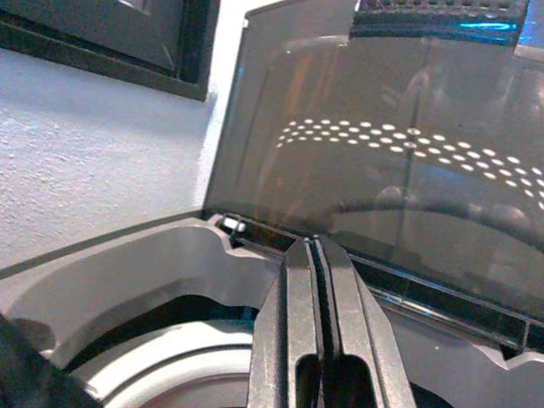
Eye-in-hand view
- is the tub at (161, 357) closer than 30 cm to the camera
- no
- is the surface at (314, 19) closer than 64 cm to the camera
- yes
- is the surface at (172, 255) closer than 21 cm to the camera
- no
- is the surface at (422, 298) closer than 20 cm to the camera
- no
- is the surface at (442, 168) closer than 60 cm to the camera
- yes
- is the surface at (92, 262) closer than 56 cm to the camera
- yes
